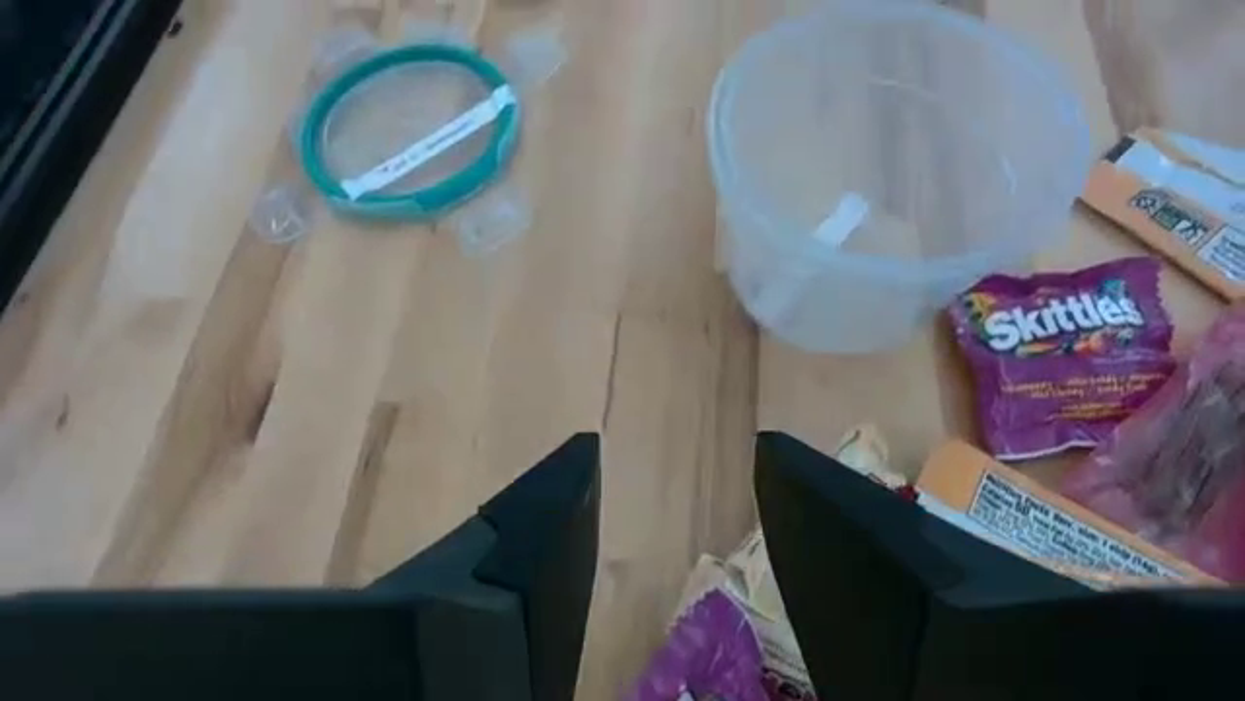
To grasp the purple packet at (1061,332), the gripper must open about 76 millimetres.
